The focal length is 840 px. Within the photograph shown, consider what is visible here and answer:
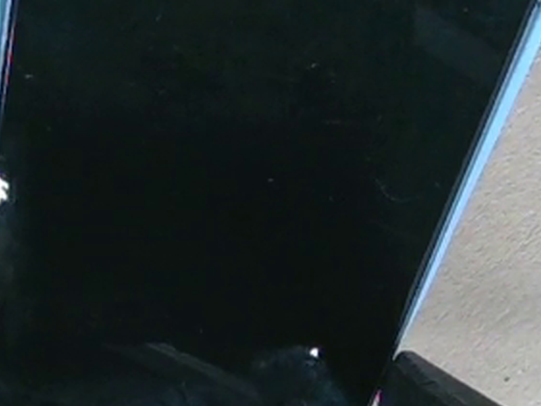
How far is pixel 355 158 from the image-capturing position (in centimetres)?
12.7

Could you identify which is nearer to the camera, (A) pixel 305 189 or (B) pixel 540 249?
(A) pixel 305 189

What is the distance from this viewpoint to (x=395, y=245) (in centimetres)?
13.5

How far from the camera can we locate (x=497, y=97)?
0.13 m

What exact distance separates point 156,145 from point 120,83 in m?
0.01

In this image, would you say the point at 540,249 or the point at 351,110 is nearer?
the point at 351,110

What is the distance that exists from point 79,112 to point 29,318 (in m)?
0.04

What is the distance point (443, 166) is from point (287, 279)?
2.9 centimetres

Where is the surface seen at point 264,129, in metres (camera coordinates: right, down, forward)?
(-0.001, -0.010, 0.124)

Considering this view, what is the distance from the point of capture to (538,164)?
0.15 m

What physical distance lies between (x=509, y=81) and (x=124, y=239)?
0.06 meters

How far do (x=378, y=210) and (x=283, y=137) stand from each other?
1.9cm

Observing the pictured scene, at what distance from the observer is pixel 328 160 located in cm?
12.7

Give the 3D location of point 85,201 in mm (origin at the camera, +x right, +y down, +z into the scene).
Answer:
(-28, 0, 125)

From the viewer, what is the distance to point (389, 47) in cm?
12.1

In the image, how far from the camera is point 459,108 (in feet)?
0.41

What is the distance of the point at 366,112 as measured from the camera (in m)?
0.12

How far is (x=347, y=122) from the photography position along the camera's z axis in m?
0.12

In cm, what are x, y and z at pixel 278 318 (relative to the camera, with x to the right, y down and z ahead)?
(0.1, 1.9, 13.8)
